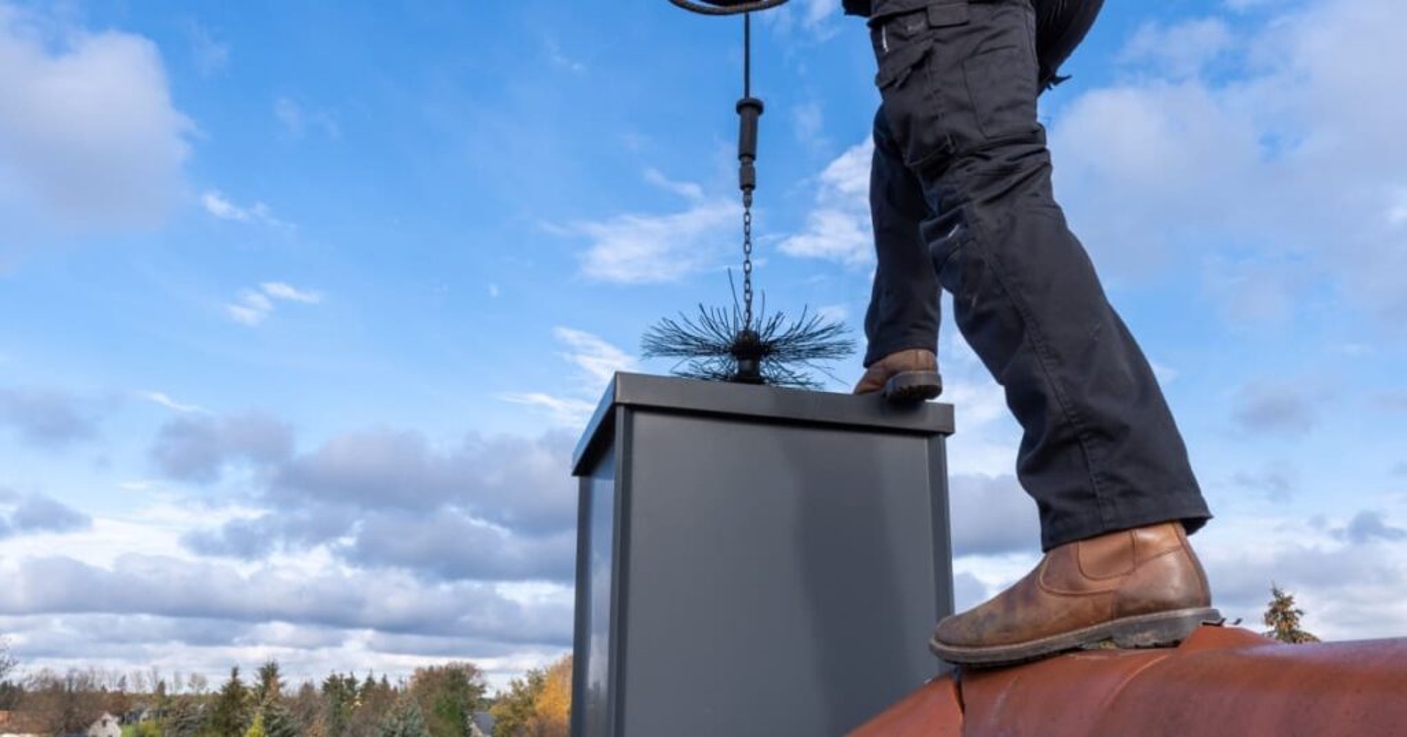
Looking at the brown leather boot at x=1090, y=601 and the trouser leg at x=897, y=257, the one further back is the trouser leg.
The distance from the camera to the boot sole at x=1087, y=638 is 151.8 cm.
